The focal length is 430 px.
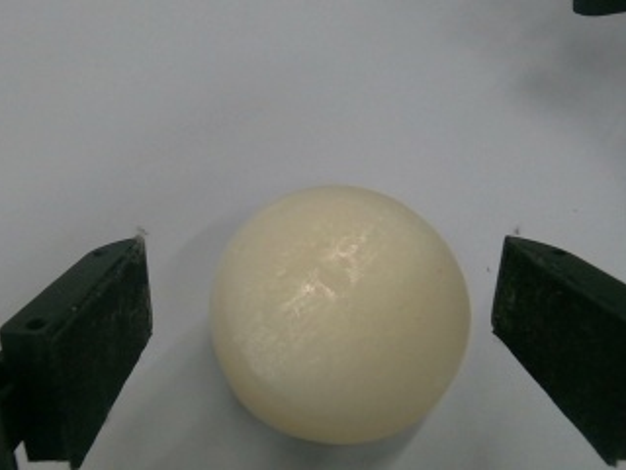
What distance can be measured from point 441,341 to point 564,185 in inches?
4.12

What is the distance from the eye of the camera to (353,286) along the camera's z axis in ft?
0.338

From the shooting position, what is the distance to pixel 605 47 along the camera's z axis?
21.0cm

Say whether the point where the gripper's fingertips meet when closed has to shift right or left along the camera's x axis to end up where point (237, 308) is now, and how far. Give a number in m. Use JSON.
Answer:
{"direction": "left", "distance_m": 0.018}

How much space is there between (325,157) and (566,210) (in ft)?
0.300

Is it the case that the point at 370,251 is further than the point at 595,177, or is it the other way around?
the point at 595,177

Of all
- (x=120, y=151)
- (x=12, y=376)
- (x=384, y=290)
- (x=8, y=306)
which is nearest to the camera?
(x=12, y=376)

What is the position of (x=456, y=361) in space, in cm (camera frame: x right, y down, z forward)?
(3.4, 3.0, 10.5)

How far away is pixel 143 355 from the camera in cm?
12.4

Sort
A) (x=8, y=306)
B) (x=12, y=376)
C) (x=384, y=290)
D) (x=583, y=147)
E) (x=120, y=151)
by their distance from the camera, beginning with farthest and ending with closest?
(x=583, y=147), (x=120, y=151), (x=8, y=306), (x=384, y=290), (x=12, y=376)

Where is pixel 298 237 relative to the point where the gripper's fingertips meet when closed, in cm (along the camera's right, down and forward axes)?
(-0.4, -0.7, -0.6)

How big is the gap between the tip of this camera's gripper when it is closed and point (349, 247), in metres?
0.012

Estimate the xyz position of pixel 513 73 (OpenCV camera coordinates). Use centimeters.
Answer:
(8.9, -7.2, 19.7)

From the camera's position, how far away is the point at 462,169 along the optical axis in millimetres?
169

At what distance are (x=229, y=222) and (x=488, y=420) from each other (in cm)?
10.1

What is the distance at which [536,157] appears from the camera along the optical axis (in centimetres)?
17.6

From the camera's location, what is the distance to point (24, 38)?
180 millimetres

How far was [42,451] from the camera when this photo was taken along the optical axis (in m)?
0.063

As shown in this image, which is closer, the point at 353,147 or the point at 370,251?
the point at 370,251

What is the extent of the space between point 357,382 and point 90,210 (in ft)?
0.359

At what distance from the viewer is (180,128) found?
165 millimetres

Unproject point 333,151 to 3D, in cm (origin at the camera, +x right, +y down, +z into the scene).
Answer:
(0.8, -3.2, 16.7)

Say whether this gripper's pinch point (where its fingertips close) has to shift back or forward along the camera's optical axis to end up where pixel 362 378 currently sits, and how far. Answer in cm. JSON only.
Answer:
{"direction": "back", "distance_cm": 1.8}

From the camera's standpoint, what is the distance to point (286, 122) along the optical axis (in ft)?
0.562

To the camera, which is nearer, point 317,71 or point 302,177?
point 302,177

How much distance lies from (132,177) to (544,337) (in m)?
0.137

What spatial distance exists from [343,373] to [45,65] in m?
0.179
